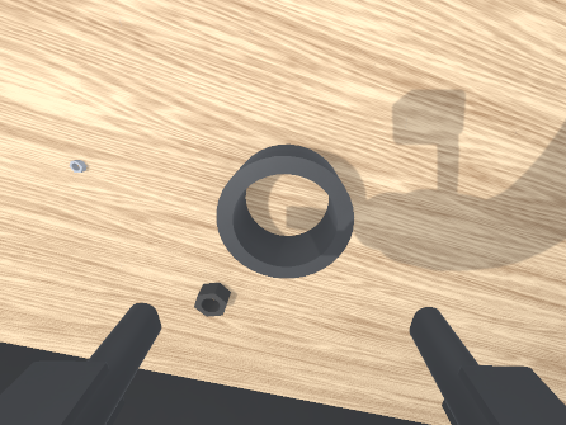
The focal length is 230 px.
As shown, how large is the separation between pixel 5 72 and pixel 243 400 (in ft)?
2.026

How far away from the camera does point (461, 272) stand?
234mm

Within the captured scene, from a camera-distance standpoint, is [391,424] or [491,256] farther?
[391,424]

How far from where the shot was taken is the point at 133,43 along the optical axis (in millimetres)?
165

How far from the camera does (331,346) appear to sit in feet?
0.964

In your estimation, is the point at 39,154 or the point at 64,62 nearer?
the point at 64,62

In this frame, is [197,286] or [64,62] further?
[197,286]

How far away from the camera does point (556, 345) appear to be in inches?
10.81

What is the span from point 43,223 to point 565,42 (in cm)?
45.5

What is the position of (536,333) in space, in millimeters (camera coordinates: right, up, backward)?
(311, -147, -267)

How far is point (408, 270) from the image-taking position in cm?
23.7

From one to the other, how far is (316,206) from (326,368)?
24.5cm

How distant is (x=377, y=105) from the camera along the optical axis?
0.566 feet

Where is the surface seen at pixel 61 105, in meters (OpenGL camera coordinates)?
(-0.172, 0.084, -0.186)

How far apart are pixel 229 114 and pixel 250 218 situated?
0.090 m

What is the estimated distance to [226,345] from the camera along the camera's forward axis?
0.302 meters

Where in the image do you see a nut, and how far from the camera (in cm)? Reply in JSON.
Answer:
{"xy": [212, 305], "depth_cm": 26.1}

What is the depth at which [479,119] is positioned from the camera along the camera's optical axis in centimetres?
17.2
